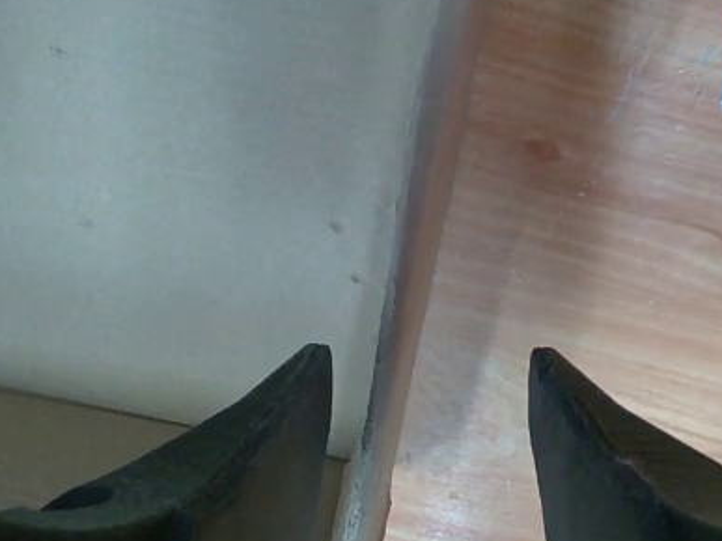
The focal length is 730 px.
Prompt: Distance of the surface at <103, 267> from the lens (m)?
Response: Roughly 0.209 meters

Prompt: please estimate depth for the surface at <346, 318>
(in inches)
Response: Roughly 8.0 inches

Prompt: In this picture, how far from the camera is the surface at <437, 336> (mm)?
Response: Roughly 202 millimeters

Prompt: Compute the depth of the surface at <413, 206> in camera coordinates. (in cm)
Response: Roughly 17.9 centimeters

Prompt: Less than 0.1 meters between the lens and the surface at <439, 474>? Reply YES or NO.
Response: NO

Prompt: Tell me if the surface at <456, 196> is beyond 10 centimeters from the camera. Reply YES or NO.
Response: YES

